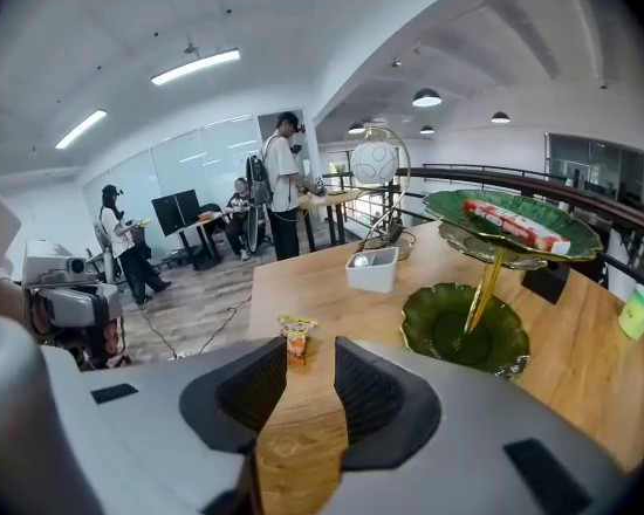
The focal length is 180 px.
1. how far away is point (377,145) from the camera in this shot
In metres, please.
Roughly 0.408 metres from the viewpoint.
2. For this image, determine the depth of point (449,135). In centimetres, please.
418.0 centimetres.
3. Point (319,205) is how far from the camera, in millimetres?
I'd say 1675 millimetres.
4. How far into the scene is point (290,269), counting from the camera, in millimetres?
Its depth is about 599 millimetres.
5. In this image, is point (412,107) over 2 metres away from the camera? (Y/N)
Y
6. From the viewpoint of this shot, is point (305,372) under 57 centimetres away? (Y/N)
Y
